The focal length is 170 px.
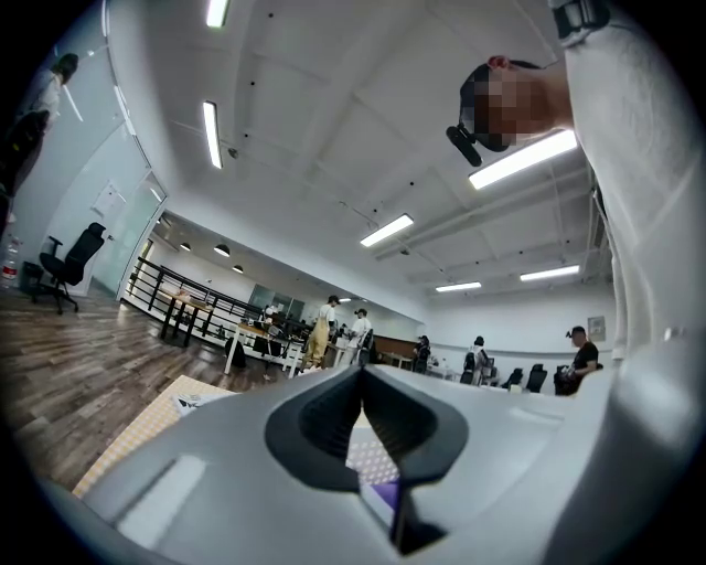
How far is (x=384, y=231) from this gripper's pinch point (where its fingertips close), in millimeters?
2563

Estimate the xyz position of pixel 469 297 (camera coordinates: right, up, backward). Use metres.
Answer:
(3.363, -0.458, -4.395)

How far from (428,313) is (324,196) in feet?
15.46

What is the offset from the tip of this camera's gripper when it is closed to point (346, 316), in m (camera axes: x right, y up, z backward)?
(-0.315, -1.077, -5.309)

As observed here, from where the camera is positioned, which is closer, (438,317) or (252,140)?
(252,140)

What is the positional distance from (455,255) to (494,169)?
2.56 meters

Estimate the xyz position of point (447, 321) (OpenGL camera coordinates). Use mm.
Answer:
(2775, -1212, -4643)

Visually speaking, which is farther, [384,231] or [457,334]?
[457,334]

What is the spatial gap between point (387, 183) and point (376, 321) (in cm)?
426.3

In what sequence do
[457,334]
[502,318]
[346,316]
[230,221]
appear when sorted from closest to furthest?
1. [230,221]
2. [502,318]
3. [457,334]
4. [346,316]

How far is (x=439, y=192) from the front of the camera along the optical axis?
234.8 centimetres

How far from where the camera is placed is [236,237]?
9.336 ft

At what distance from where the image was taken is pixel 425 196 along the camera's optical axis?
252.6cm

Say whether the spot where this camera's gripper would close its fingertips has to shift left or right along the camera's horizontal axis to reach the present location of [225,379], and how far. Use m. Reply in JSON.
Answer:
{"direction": "left", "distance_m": 1.687}

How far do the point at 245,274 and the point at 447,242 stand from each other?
594.2 cm

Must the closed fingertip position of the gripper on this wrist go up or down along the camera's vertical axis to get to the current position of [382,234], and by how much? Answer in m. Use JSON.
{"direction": "up", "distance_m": 0.813}

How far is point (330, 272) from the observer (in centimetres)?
382.2

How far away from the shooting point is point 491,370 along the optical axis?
275.1 centimetres

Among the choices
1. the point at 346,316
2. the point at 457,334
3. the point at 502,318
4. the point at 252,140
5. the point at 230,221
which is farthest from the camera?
the point at 346,316

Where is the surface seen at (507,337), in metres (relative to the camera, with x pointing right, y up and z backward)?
(3.875, -1.411, -3.268)

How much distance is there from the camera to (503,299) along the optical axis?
11.948 feet

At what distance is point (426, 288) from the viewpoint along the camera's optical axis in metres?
5.27

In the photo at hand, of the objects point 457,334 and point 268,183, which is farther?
point 457,334

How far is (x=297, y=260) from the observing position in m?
3.45

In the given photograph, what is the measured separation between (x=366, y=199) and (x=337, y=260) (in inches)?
62.70

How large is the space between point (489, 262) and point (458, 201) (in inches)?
70.29

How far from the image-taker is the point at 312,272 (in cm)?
360.0
